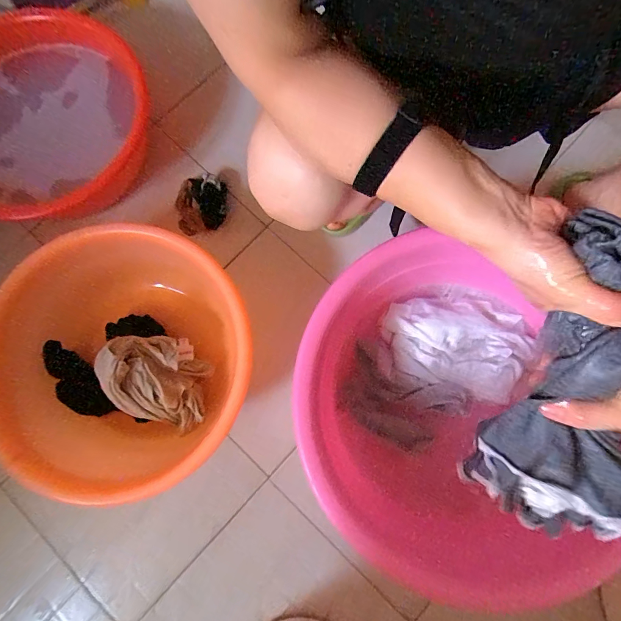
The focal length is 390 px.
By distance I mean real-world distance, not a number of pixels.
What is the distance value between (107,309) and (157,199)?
0.24 metres

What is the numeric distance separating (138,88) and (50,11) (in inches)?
13.19

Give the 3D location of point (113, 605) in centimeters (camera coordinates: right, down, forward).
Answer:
(-29.6, 44.3, 57.9)

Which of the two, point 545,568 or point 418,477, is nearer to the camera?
point 545,568

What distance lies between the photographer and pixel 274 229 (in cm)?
69.5

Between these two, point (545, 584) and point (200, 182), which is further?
point (200, 182)

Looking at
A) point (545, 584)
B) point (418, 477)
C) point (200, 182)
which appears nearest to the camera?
point (545, 584)

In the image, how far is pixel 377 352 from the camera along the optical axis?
2.007 feet

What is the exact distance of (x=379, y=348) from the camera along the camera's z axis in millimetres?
613

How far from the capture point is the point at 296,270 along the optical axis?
699 millimetres

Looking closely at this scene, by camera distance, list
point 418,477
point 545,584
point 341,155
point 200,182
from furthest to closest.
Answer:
point 200,182
point 418,477
point 545,584
point 341,155

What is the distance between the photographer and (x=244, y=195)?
0.71 m

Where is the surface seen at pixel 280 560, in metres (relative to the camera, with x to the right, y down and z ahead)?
(-0.046, 0.389, 0.600)

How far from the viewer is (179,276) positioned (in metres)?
0.69

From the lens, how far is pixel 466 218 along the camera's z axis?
29.1cm

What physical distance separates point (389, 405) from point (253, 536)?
29.5 cm

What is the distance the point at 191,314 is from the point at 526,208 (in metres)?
0.53

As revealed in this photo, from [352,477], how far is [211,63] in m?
0.93

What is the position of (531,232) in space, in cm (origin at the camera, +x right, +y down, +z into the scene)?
(16.1, -5.6, 28.0)

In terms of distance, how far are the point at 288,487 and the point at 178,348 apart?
0.934 feet

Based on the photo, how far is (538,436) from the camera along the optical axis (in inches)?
13.32

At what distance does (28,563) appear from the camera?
0.59 meters

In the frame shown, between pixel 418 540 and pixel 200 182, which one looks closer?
pixel 418 540
